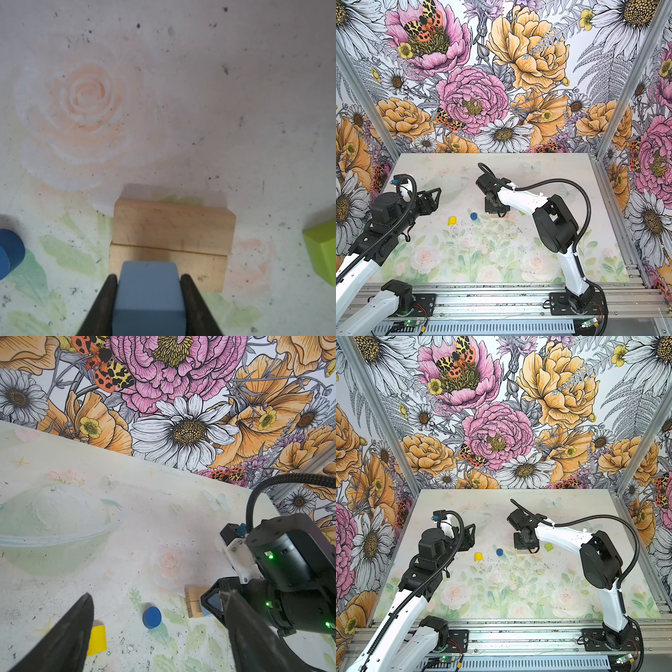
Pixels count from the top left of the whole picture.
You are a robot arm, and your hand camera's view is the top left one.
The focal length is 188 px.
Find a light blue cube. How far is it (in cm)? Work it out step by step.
Position in the image: (147, 290)
Edges: (115, 298), (183, 298)
Size in the image = 183 - 115 = 68 px
Real size ≈ 2.9 cm
Depth = focal length × real size / size in the image = 188 × 2.9 / 68 = 8.0 cm
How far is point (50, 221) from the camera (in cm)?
13.5
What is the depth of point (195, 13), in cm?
11.1
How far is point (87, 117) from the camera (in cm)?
12.3
